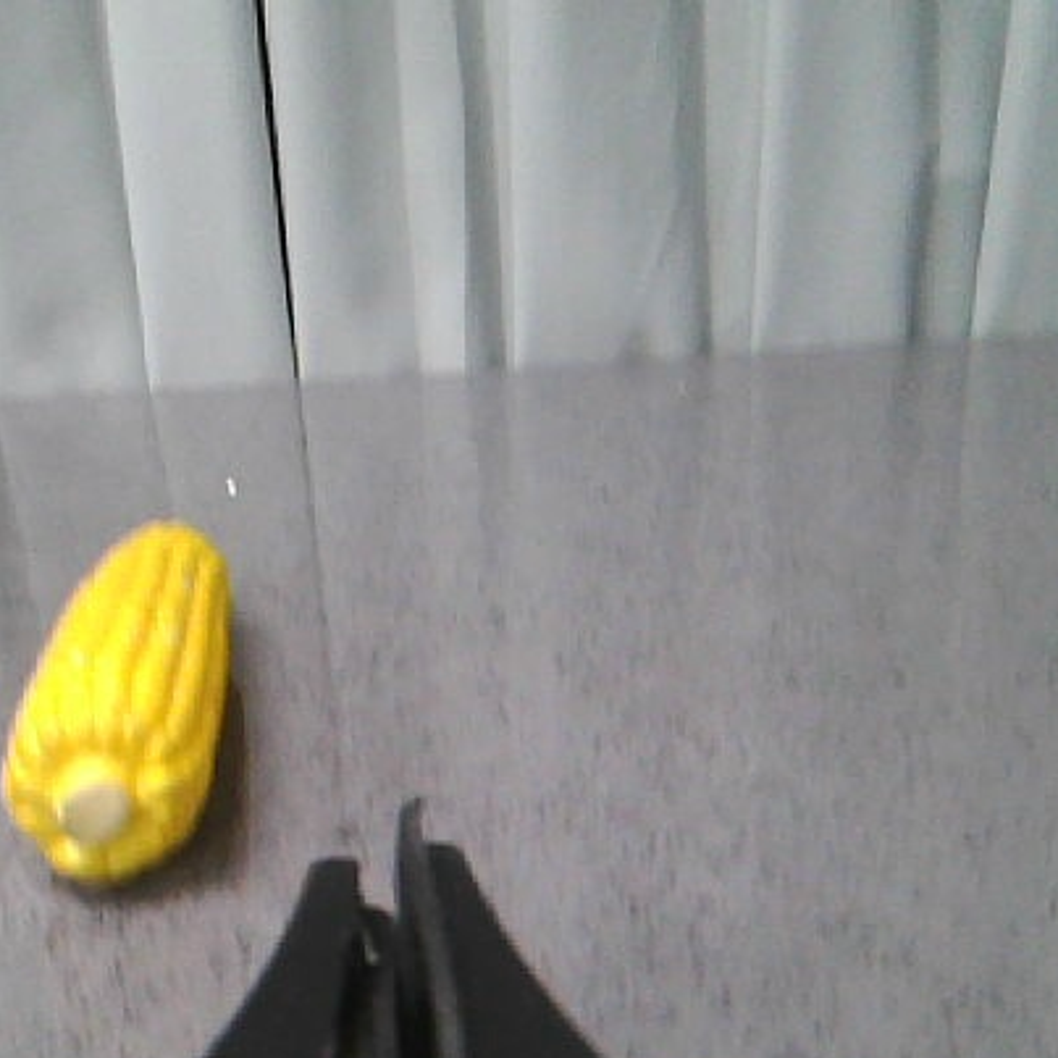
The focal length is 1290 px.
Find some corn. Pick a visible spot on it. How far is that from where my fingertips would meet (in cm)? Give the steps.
Where the fingertips would meet: pixel (398, 954), depth ≈ 11.7 cm
Corn: pixel (106, 773), depth ≈ 28.7 cm
Ahead = object depth - fingertip depth = 28.7 - 11.7 = 17.0 cm
Right of the fingertips ≈ -6.0 cm
Down from the fingertips ≈ 0.7 cm
Straight-line distance = sqrt(ahead^2 + right^2 + down^2) = sqrt(17.0^2 + (-6.0)^2 + 0.7^2) = 18.0 cm
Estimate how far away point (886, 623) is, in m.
0.41
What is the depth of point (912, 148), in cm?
70.5
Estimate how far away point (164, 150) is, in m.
0.73
